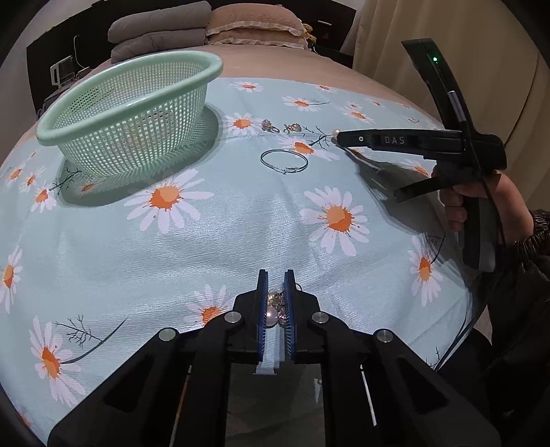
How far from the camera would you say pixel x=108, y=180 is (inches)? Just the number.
5.7
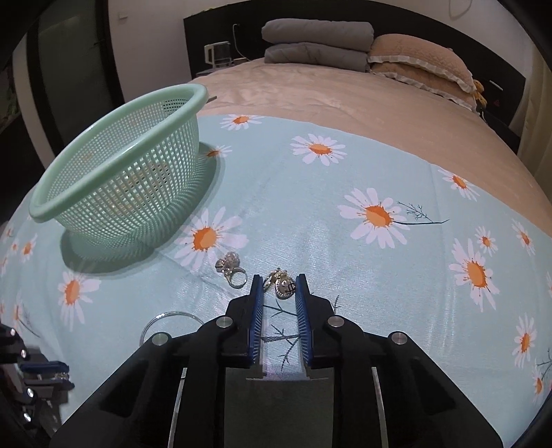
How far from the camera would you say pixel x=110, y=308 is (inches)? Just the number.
4.2
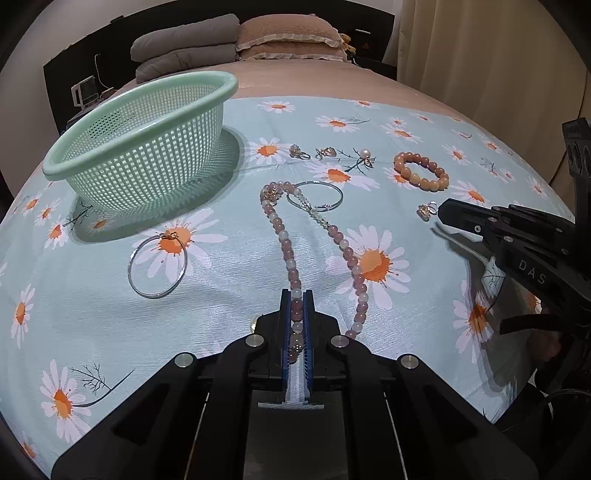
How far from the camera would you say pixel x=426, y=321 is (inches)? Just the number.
4.7
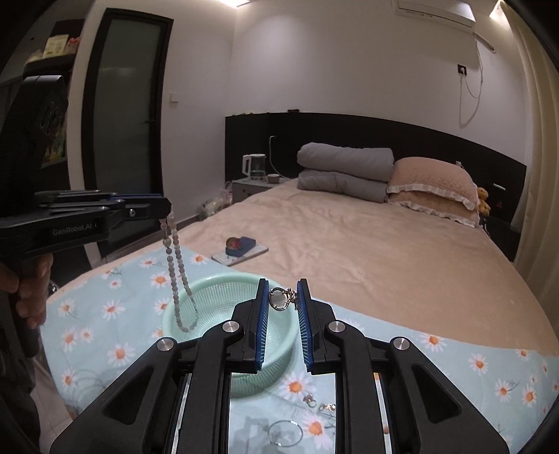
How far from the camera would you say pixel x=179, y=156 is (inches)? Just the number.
68.0
